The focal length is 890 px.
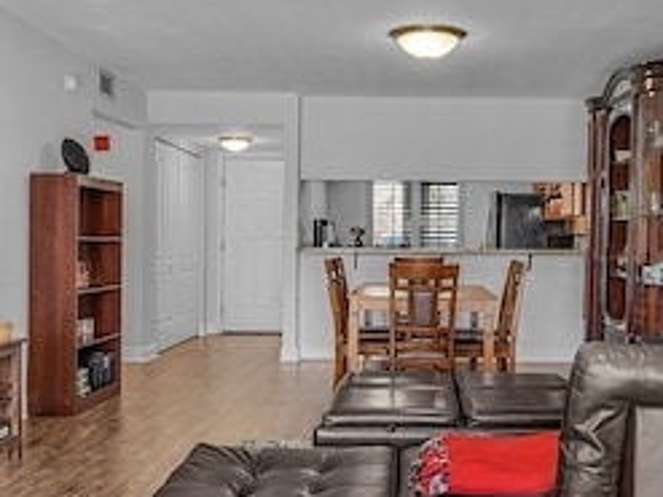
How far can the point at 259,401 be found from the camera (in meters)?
6.03

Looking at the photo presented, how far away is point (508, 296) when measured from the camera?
5497 mm

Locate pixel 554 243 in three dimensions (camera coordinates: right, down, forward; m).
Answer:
(2.11, -0.05, 8.21)

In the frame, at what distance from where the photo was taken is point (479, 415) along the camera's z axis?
11.1ft

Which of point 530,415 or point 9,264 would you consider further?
point 9,264

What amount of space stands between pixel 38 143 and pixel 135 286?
244 centimetres

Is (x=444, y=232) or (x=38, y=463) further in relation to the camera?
(x=444, y=232)

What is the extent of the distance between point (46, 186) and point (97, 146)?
1.04 metres

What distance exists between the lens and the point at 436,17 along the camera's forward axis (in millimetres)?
5274

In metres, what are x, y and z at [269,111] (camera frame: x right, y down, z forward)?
(-0.53, -1.22, 7.98)

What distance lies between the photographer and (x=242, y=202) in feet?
34.1

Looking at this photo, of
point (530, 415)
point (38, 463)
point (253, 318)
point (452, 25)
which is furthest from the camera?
point (253, 318)

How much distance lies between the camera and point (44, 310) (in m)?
5.76

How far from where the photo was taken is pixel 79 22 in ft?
18.5

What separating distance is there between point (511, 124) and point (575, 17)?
287 cm

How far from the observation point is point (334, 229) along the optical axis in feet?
28.5

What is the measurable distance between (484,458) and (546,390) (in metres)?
1.48

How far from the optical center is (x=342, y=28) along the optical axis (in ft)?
18.3

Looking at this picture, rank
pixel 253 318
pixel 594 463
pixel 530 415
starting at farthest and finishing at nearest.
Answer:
1. pixel 253 318
2. pixel 530 415
3. pixel 594 463

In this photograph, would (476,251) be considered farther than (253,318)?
No

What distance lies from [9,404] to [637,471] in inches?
141

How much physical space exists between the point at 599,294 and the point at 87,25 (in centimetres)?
406

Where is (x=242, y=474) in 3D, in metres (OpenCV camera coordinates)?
(-0.24, 0.63, 2.52)
